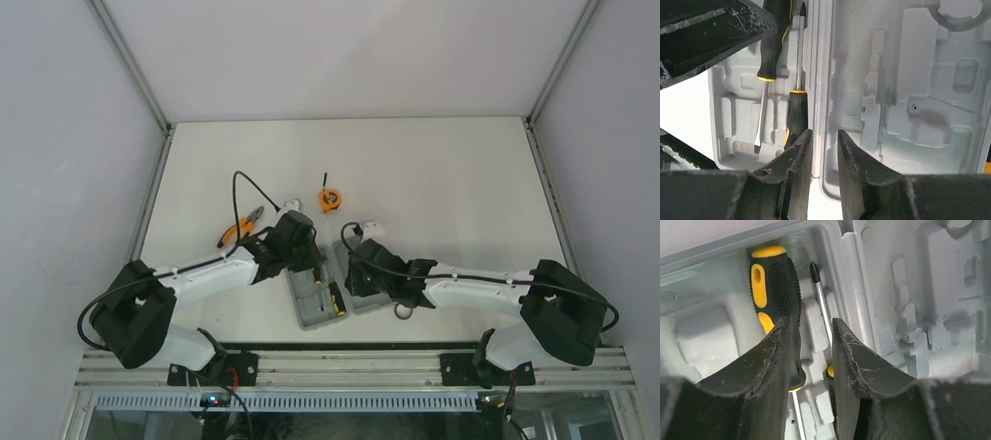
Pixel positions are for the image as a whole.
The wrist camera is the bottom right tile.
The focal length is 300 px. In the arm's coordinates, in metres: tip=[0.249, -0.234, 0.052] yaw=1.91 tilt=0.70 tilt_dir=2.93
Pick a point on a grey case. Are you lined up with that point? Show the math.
Grey case: at (930, 304)
Spot straight below the gripper: (798, 314)
Gap right in the picture ≈ 0.108 m
Gap up in the picture ≈ -0.014 m, ignoring height (the point only appears above the landing spot because of the viewpoint)
Picture right, in the arm's axes = (cos(yaw), sin(yaw)) = (cos(1.91), sin(1.91)) = (-0.333, 0.943)
Picture up, in the arm's axes = (-sin(yaw), cos(yaw)) = (-0.943, -0.333)
Move = gap right × picture right + gap up × picture up = 0.108 × (-0.333, 0.943) + (-0.014) × (-0.943, -0.333) = (-0.023, 0.107) m
Goal = tip + move = (0.249, -0.234) + (-0.023, 0.107) = (0.226, -0.127) m
Distance to move = √((-0.023)² + 0.107²) = 0.109 m
Lined up (within 0.02 m)? 0.109 ≥ 0.02, so no
